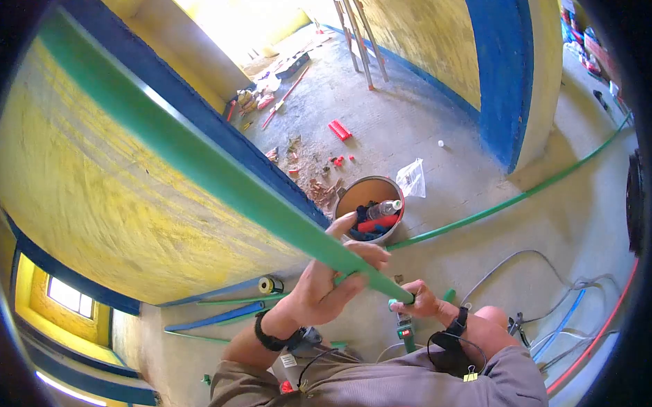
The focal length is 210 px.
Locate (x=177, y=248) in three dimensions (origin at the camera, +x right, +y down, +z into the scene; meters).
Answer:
(-0.558, 0.171, 0.651)

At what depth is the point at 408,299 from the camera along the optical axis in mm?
387

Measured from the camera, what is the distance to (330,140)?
4.470 feet

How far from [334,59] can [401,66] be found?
1024 mm

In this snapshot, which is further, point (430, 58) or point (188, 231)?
point (430, 58)

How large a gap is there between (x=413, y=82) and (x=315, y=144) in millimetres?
854

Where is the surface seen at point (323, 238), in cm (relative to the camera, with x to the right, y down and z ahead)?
(-0.2, 2.9, 17.5)

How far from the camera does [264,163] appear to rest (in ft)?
2.186

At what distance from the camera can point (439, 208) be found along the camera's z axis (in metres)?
0.832

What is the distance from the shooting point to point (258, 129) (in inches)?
79.15

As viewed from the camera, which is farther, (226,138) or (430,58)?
(430,58)

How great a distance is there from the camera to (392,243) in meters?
0.867

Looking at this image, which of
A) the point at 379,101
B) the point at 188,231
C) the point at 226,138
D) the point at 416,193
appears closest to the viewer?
the point at 226,138

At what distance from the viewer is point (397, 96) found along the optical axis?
1280 mm

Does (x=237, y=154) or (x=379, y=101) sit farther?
(x=379, y=101)

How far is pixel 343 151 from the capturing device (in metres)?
1.265

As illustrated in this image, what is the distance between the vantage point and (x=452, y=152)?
90.7 centimetres

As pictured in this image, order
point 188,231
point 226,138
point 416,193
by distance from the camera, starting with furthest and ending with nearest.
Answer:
point 416,193
point 188,231
point 226,138

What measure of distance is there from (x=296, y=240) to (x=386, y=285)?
19.9cm

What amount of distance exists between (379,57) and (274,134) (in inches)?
42.93

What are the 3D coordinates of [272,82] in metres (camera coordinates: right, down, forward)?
(-0.690, -1.590, 2.404)

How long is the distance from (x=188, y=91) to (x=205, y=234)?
44.9cm

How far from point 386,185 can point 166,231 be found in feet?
2.979
